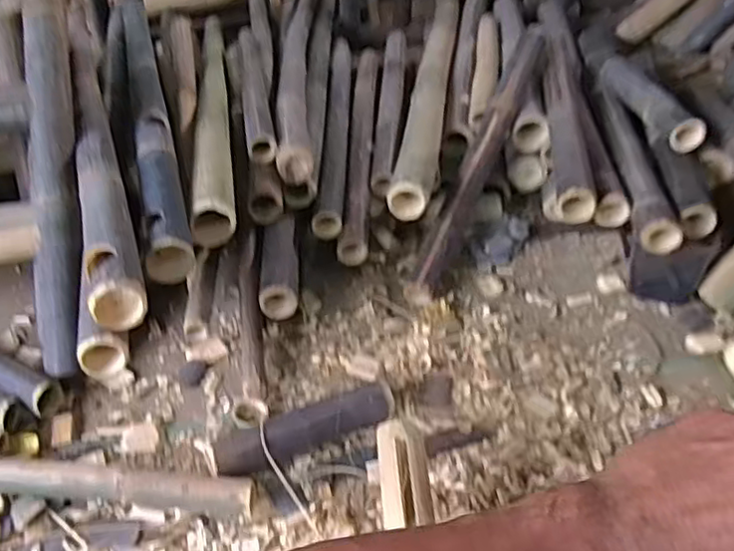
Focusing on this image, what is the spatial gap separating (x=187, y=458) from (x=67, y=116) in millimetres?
581

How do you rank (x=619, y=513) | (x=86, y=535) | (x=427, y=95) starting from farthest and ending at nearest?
(x=427, y=95)
(x=86, y=535)
(x=619, y=513)

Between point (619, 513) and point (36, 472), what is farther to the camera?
point (36, 472)

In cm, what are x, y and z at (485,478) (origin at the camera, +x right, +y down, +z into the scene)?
(14.1, 25.7, 87.5)

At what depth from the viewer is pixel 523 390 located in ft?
3.248

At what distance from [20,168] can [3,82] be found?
0.529 feet

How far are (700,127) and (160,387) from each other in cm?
96.0

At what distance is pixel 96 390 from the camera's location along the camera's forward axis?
957 millimetres

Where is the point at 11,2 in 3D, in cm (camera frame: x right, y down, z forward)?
(-64.0, -49.5, 101.9)

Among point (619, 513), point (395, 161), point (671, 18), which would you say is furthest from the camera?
point (671, 18)

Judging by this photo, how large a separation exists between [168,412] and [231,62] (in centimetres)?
104.9

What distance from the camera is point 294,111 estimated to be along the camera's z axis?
1.213m

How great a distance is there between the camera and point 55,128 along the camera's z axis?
942mm

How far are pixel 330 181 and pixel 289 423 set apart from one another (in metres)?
0.487

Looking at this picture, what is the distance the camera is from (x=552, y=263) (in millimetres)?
1224

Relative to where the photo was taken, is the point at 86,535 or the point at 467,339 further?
the point at 467,339

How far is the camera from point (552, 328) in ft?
3.622

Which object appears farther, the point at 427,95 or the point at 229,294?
the point at 427,95

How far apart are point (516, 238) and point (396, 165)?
25.8 centimetres

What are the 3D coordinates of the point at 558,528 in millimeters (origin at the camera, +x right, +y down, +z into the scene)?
(79, 110, 308)

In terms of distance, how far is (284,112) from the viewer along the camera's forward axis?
1208mm

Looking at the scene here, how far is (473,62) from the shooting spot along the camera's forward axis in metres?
1.585

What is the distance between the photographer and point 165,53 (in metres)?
1.497
